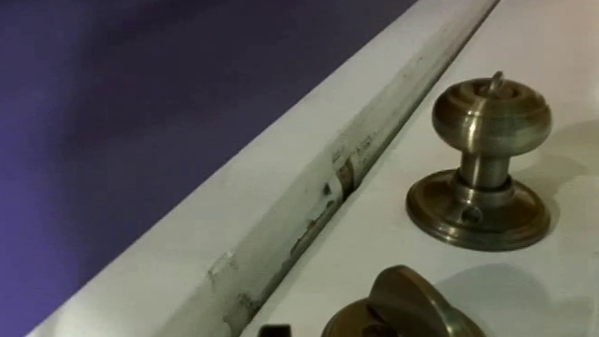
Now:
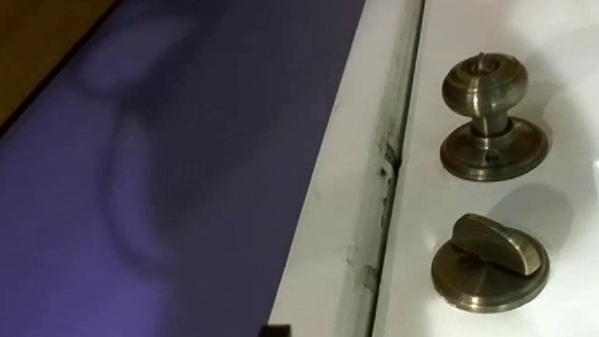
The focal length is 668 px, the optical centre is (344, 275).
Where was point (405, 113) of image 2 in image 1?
[389, 139]
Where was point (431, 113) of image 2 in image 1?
[419, 149]
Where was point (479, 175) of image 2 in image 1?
[448, 233]
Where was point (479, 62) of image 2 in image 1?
[492, 83]
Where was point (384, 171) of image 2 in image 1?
[328, 189]
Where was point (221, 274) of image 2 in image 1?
[52, 241]
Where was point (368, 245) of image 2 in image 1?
[257, 267]
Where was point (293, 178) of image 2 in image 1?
[216, 162]
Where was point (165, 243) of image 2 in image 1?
[11, 181]
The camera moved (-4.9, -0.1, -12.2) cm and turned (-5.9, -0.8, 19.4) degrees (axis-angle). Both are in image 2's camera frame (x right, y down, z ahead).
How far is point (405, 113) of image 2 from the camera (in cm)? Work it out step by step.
Match in image 1: (389, 139)
Lens distortion: small
Corrected for the turn = (389, 139) rotated by (5.9, 0.8, -19.4) degrees = (339, 58)
Parallax in x = 339 − 405 = -66 px
Pixels from centre = 339 − 344 = -5 px
Depth = (focal length × move right − pixels from centre × move ahead) / parallax = (668 × (-4.9) − (-5) × (-12.2)) / (-66) = (-3273.2 − 61) / (-66) = -3334.2 / (-66) = 50.5 cm
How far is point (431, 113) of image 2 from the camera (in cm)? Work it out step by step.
Match in image 1: (419, 149)
Lens distortion: small
Corrected for the turn = (419, 149) rotated by (5.9, 0.8, -19.4) degrees = (371, 57)
Parallax in x = 371 − 431 = -60 px
Pixels from centre = 371 − 344 = 27 px
Depth = (focal length × move right − pixels from centre × move ahead) / parallax = (668 × (-4.9) − 27 × (-12.2)) / (-60) = (-3273.2 − (-329.4)) / (-60) = -2943.8 / (-60) = 49.1 cm
